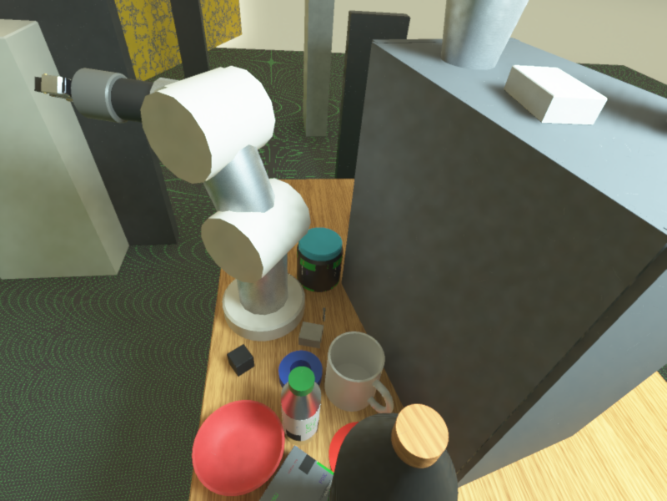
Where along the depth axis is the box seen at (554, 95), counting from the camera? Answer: approx. 0.269 m
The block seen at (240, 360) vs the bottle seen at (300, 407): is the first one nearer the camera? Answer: no
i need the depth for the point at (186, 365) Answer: approx. 1.315 m
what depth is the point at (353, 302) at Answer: approx. 0.662 m
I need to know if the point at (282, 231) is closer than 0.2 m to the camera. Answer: no
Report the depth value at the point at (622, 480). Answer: approx. 0.487 m
